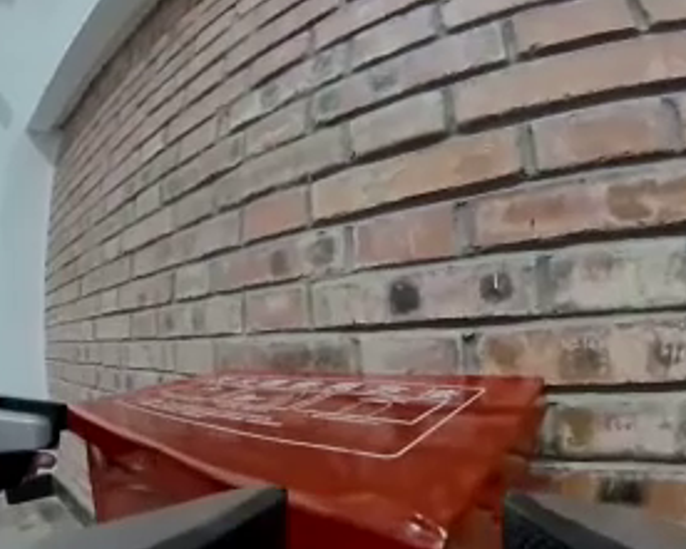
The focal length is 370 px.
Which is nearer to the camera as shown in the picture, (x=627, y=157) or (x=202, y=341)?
(x=627, y=157)

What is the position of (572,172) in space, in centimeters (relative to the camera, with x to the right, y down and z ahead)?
(18.1, -8.5, 26.4)

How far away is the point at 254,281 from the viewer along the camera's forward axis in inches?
18.69

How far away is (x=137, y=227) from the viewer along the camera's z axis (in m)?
0.719

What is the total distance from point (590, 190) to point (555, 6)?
18.8 centimetres

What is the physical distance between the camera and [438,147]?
1.110ft

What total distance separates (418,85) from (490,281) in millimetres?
215

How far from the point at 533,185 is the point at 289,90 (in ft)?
1.131

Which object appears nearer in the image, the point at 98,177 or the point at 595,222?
the point at 595,222

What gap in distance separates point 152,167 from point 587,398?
0.790 metres

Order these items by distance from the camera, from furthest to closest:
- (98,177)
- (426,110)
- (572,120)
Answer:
1. (98,177)
2. (426,110)
3. (572,120)

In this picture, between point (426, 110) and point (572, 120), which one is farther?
point (426, 110)

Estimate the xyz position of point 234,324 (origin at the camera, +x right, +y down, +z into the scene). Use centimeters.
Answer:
(-14.4, 6.5, 49.4)

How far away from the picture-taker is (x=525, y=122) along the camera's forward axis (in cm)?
29.1

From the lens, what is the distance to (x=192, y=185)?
0.598 m

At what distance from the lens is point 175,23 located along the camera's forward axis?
771 mm

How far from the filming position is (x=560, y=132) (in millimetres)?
271

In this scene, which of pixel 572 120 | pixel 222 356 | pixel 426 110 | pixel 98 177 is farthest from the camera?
pixel 98 177

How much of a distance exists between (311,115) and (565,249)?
1.080 feet

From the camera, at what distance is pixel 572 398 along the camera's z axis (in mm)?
245

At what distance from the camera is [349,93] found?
0.414 metres

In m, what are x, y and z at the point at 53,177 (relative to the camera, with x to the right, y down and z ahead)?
(-1.164, -0.396, 1.335)

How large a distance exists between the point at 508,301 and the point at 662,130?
0.186 m
